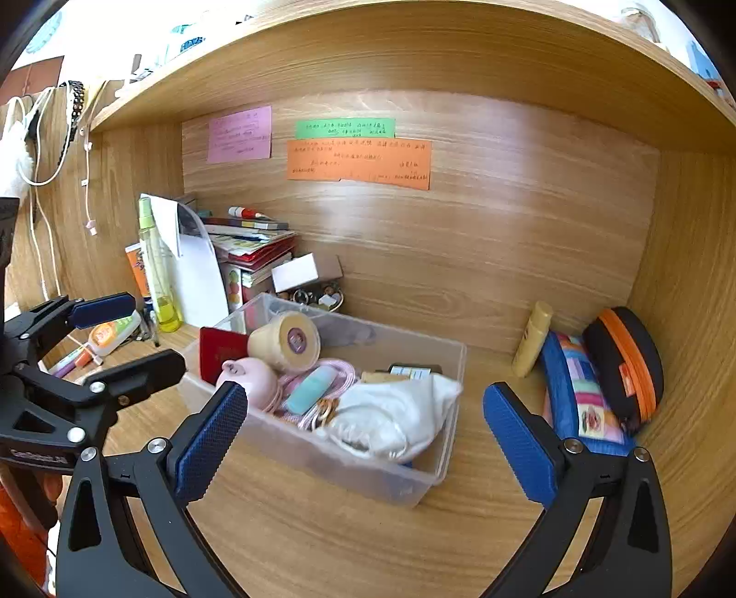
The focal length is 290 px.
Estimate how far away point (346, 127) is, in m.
0.309
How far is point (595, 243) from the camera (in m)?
0.259
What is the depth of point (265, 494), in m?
0.191
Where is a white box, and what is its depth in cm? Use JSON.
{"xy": [310, 268], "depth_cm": 34.0}
